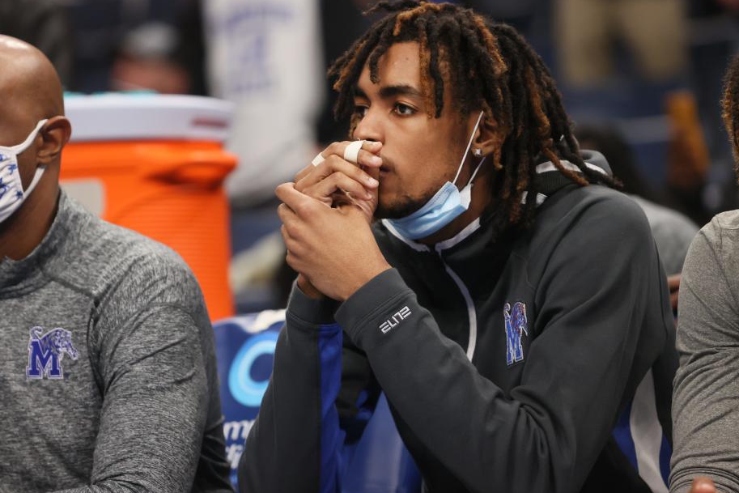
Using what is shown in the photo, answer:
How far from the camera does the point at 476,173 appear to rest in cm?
455

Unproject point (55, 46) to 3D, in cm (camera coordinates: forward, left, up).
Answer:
(846, 123, 78)

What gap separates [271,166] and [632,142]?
6.60 feet

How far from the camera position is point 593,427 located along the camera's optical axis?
3.83 metres

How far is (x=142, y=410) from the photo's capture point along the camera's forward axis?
13.5 ft

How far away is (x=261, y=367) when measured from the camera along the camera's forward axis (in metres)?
5.38

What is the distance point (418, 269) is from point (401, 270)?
0.29 feet

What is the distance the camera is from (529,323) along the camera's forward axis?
13.6ft

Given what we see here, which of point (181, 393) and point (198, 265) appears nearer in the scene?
point (181, 393)

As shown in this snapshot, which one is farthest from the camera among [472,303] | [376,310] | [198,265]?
[198,265]

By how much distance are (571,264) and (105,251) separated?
110 centimetres

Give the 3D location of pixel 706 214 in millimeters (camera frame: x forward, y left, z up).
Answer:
(9800, -1526, 143)

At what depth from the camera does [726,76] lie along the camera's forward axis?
4.13 meters

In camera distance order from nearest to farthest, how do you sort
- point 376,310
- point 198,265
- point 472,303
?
point 376,310 < point 472,303 < point 198,265

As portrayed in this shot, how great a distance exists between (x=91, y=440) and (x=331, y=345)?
53cm

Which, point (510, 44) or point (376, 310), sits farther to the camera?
point (510, 44)

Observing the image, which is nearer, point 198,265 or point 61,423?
point 61,423

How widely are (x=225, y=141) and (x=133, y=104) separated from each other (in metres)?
0.64

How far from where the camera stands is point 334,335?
4.22 m

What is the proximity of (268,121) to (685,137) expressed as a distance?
2.45 metres

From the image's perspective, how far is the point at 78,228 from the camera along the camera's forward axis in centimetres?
468

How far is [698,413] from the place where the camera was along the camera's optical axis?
388cm

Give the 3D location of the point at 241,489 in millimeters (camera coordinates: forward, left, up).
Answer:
(4373, 258, -491)
